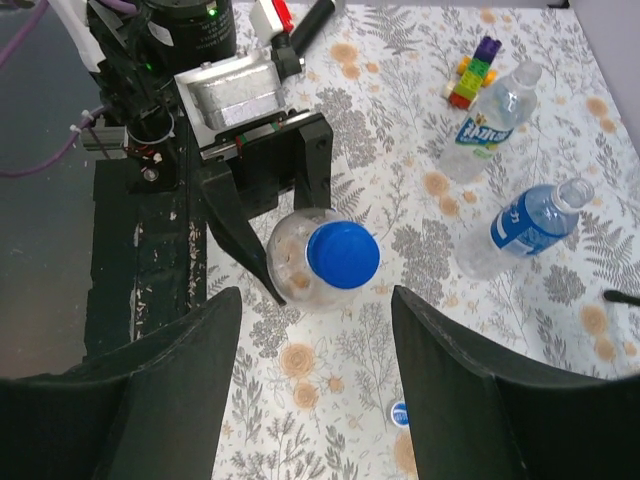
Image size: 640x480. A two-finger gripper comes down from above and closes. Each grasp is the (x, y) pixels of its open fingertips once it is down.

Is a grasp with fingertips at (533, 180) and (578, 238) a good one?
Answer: Yes

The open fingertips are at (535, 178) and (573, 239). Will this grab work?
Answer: Yes

